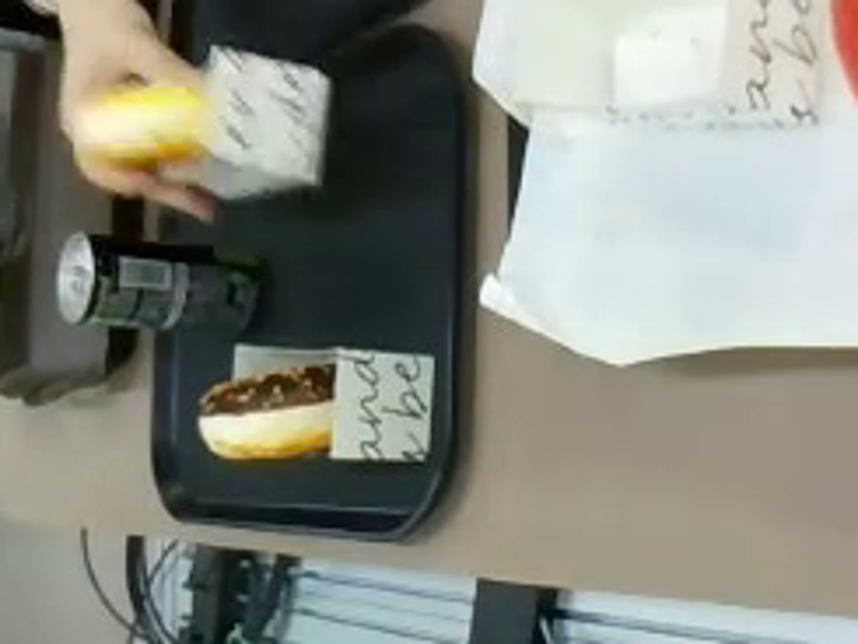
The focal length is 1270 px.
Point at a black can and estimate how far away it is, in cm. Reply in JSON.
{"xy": [110, 281], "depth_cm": 68.7}
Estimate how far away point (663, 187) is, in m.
0.481
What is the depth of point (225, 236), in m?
0.801
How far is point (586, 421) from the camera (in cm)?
53.9
